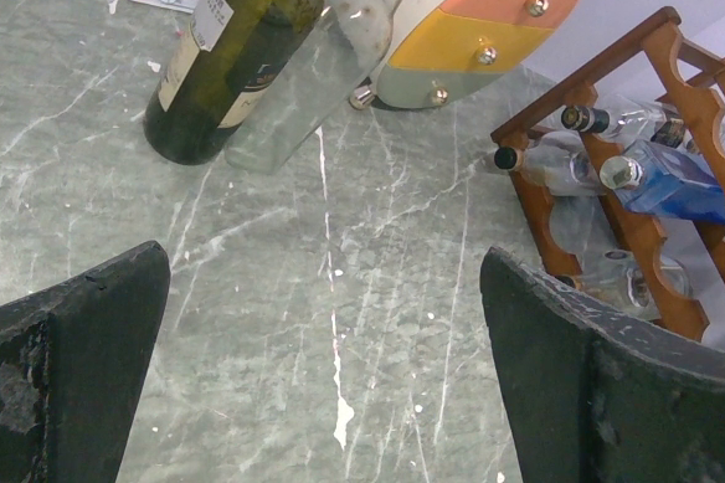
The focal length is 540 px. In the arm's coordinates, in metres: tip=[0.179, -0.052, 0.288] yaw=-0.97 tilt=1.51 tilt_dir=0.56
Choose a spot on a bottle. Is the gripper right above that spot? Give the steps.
Bottle: at (260, 5)
Going straight down, the gripper lands at: (96, 422)
Offset right in the image ≈ 0.000 m
Offset up in the image ≈ 0.211 m
Image right, in the arm's axes = (cos(yaw), sin(yaw)) = (cos(-0.97), sin(-0.97)) = (0.565, -0.825)
Image up, in the arm's axes = (-sin(yaw), cos(yaw)) = (0.825, 0.565)
Move = offset right * image right + offset up * image up = 0.000 * (0.565, -0.825) + 0.211 * (0.825, 0.565) = (0.174, 0.119) m
New position = tip + move = (0.179, -0.052) + (0.174, 0.119) = (0.353, 0.067) m
Distance to move = sqrt(0.174^2 + 0.119^2) = 0.211 m
Lined up (within 0.02 m)? 0.211 >= 0.02, so no
